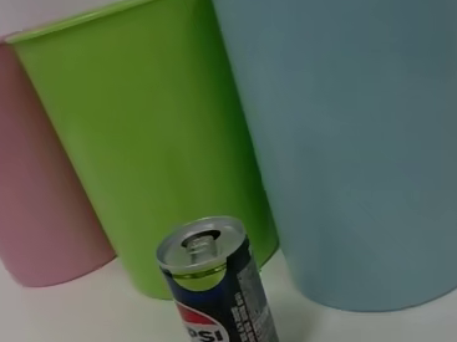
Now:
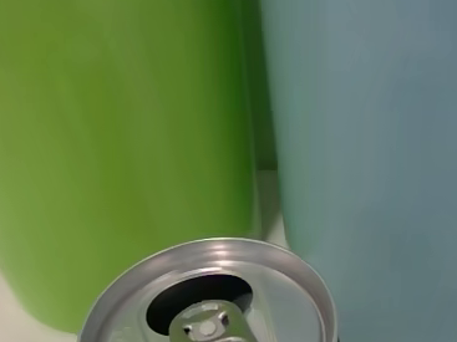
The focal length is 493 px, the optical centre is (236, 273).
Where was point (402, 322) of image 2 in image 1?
[329, 276]
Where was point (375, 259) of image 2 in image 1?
[308, 240]
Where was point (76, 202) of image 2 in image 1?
[164, 220]
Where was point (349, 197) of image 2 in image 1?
[289, 208]
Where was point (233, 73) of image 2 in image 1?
[244, 152]
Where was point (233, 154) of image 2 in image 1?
[248, 195]
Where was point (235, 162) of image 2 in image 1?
[250, 199]
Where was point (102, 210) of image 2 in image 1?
[177, 224]
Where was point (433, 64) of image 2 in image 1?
[301, 145]
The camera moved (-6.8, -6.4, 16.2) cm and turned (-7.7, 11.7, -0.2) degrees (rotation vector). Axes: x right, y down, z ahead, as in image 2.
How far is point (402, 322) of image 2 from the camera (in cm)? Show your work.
In image 1: (329, 276)
Lens distortion: small
With the camera's turn undone = (329, 276) rotated by (7.7, -11.7, 0.2) degrees = (228, 210)
Shift in x = 228 - 402 = -174 px
Pixels from centre = 228 - 236 = -8 px
Depth = (focal length * move right - pixels from centre * move ahead) / shift = (493 * (-6.8) - (-8) * 16.2) / (-174) = (-3352.4 - (-129.6)) / (-174) = -3222.8 / (-174) = 18.5 cm
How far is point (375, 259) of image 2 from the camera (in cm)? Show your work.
In image 1: (308, 240)
Lens distortion: small
With the camera's turn undone = (308, 240) rotated by (7.7, -11.7, 0.2) degrees = (207, 173)
Shift in x = 207 - 375 = -168 px
Pixels from centre = 207 - 236 = -29 px
Depth = (focal length * move right - pixels from centre * move ahead) / shift = (493 * (-6.8) - (-29) * 16.2) / (-168) = (-3352.4 - (-469.8)) / (-168) = -2882.6 / (-168) = 17.2 cm
